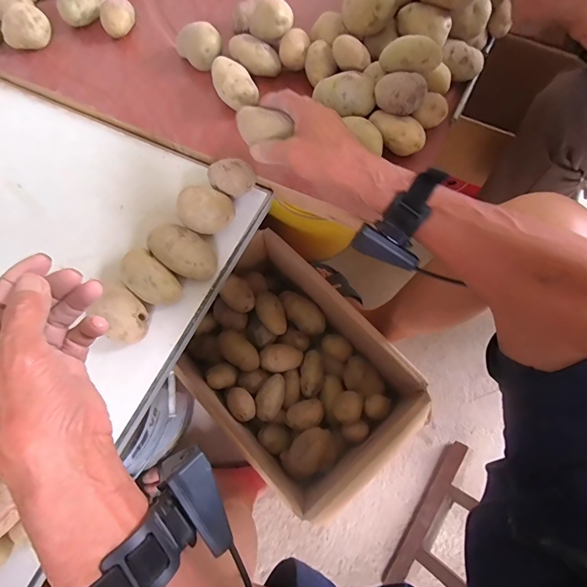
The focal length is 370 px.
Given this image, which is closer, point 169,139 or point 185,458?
point 185,458

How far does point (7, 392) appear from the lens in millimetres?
202

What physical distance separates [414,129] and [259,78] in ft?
0.814

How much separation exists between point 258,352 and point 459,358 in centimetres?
48.2

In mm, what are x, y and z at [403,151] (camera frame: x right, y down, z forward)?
(146, -188, 484)

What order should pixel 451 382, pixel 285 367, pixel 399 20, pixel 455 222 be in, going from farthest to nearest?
pixel 451 382
pixel 285 367
pixel 399 20
pixel 455 222

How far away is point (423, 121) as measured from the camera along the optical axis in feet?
1.653

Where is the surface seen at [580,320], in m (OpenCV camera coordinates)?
(0.238, 0.023, 0.304)

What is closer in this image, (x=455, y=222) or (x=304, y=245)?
(x=455, y=222)

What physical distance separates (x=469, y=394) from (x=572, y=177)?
457 mm

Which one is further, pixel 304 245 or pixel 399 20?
pixel 304 245

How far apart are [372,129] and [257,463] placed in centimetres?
49.7

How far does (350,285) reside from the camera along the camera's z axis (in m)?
0.824

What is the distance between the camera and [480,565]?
405 millimetres

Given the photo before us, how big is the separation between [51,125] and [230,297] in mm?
380

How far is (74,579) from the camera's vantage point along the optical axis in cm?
19.9

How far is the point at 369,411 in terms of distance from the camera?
0.637 metres

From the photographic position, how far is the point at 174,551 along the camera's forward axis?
0.232 metres

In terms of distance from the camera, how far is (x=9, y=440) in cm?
19.6

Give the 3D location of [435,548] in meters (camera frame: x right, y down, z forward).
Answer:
(0.275, 0.492, 0.706)

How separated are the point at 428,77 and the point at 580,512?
0.525 m

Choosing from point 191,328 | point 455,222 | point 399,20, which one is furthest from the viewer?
point 399,20

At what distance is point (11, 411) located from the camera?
0.199 m
